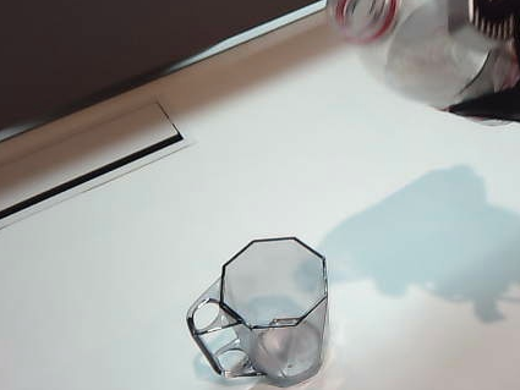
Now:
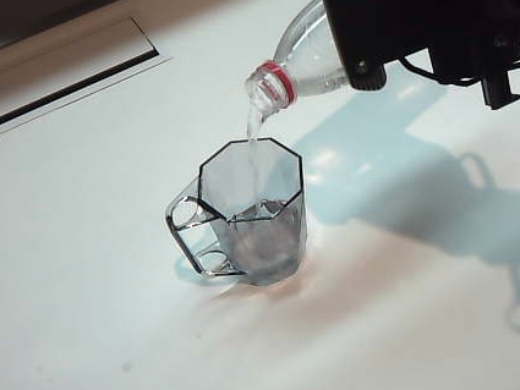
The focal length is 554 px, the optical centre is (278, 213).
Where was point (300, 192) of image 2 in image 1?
[323, 294]
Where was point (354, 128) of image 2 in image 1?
[374, 218]
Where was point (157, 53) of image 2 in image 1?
[181, 137]
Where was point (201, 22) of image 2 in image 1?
[222, 108]
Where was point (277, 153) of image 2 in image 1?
[300, 254]
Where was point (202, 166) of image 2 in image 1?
[225, 267]
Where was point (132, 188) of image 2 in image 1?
[152, 277]
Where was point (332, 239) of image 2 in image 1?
[354, 336]
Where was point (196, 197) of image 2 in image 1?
[218, 299]
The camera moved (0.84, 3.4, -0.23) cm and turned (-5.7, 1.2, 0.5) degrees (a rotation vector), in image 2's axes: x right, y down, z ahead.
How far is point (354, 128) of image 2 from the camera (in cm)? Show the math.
Match in image 1: (374, 218)
Lens distortion: small
With the camera's turn undone = (374, 218) rotated by (5.7, -1.2, -0.5) degrees = (362, 162)
Parallax in y = 162 - 128 = 34 px
Pixels from centre = 162 - 213 = -51 px
Depth = (focal length * move down - pixels from centre * move ahead) / parallax = (554 * 3.4 - (-51) * (-0.23)) / 34 = (1883.6 - 11.73) / 34 = 1871.87 / 34 = 55.1 cm
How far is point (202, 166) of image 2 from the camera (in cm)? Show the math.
Match in image 1: (225, 267)
Lens distortion: small
With the camera's turn undone = (225, 267) rotated by (5.7, -1.2, -0.5) degrees = (214, 212)
Parallax in y = 212 - 166 = 46 px
Pixels from centre = 212 - 213 = -1 px
Depth = (focal length * move down - pixels from centre * move ahead) / parallax = (554 * 3.4 - (-1) * (-0.23)) / 46 = (1883.6 - 0.23) / 46 = 1883.37 / 46 = 40.9 cm
